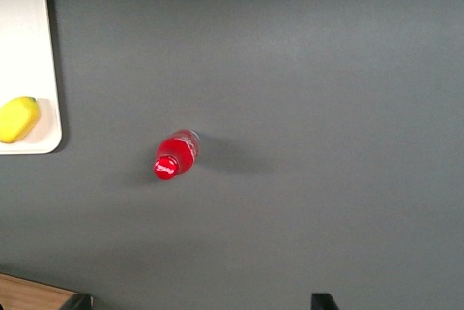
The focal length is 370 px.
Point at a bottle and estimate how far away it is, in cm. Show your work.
Location: (176, 152)
Edge pixels: (163, 141), (189, 168)
Size in the image = sqrt((189 - 163)^2 + (168 - 141)^2) = 37 px
Physical size ≈ 5.0 cm
Distance from the camera = focal length * physical size / size in the image = 370 * 5.0 / 37 = 50.0 cm
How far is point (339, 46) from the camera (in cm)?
57.8
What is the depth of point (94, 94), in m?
0.596
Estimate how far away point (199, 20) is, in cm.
57.1
